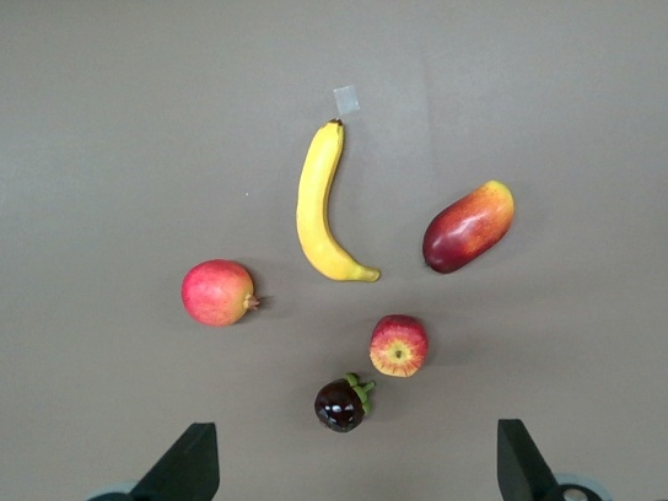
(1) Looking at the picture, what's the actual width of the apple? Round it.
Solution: approx. 6 cm
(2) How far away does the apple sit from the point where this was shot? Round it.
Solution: approx. 52 cm
